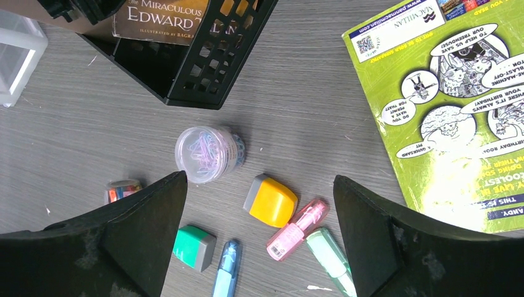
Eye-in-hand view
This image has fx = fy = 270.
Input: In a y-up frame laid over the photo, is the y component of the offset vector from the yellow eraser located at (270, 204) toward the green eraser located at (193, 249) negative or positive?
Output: negative
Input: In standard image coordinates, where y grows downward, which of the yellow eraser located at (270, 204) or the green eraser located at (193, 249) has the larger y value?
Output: the green eraser
